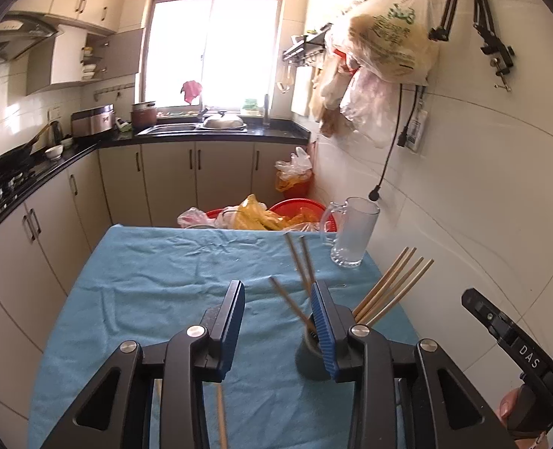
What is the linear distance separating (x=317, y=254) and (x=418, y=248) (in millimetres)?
273

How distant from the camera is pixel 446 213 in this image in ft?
1.409

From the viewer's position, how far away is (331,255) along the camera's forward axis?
0.555 metres

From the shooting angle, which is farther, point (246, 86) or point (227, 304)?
point (246, 86)

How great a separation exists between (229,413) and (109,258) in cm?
41.9

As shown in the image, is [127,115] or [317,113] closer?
[317,113]

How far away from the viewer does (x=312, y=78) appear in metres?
1.236

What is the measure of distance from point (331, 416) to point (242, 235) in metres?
0.452

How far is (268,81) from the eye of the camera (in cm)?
163.4

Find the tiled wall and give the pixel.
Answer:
[488,202]

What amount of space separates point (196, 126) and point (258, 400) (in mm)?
1599

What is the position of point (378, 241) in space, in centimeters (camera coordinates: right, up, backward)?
(33.4, -5.7, -70.9)

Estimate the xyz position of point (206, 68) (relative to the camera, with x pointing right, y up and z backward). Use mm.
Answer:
(-578, 1292, -1537)

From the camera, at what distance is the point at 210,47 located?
56.86 inches

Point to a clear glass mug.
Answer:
(350, 232)

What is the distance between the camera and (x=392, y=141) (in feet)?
1.939

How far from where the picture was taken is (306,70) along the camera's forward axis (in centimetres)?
131.0

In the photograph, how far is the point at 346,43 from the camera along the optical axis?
17.37 inches

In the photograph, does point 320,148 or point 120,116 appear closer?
point 320,148
